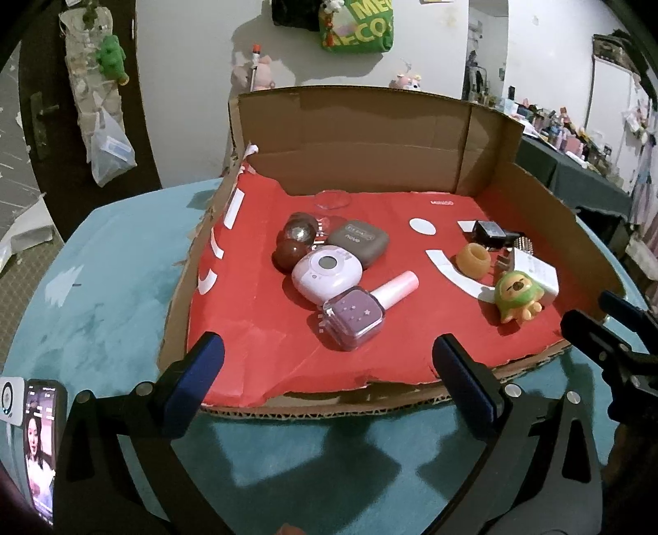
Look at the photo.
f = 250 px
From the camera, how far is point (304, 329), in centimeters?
approx. 17.5 cm
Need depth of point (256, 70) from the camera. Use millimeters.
approx. 855 mm
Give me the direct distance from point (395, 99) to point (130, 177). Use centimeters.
approx. 128.5 cm
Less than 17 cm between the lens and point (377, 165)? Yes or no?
no
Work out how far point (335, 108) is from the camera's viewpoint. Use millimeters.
approx. 245 mm
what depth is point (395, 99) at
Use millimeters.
approx. 238 mm
